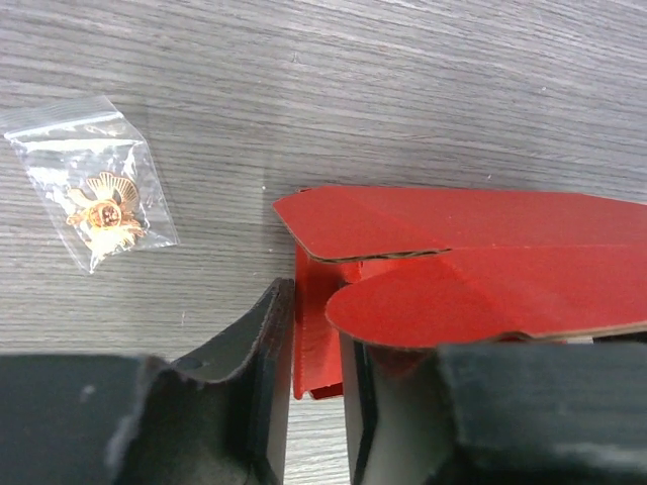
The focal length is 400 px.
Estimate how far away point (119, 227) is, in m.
0.148
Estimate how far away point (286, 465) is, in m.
0.187
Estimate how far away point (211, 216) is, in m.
0.157
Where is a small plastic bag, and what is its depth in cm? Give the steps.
Pixel: (86, 159)
Edge pixels: (62, 102), (114, 254)
Size in the image = √((114 − 62)² + (254 − 102)²) = 161 px
Actual size ≈ 5.6 cm
Distance from the camera = focal length × actual size ÷ size in the image = 400 × 5.6 ÷ 161 = 13.9 cm
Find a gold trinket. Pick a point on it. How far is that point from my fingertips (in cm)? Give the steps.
Where the fingertips would meet: pixel (315, 293), depth ≈ 14.9 cm
Gold trinket: pixel (108, 214), depth ≈ 14.6 cm
Ahead = object depth − fingertip depth = 14.6 − 14.9 = -0.3 cm
Right of the fingertips ≈ -7.6 cm
Down from the fingertips ≈ -2.9 cm
Total distance = √(ahead² + right² + down²) = √((-0.3)² + (-7.6)² + (-2.9)²) = 8.1 cm
